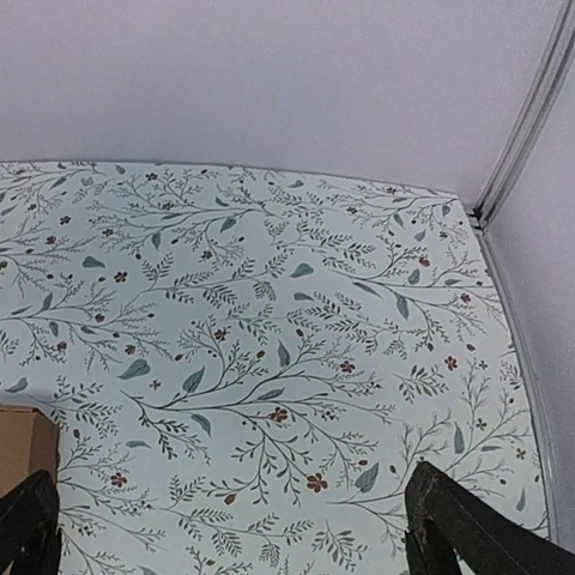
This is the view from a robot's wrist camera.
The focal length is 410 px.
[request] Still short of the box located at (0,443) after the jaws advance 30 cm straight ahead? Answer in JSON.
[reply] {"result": false}
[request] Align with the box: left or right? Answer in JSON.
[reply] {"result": "left"}
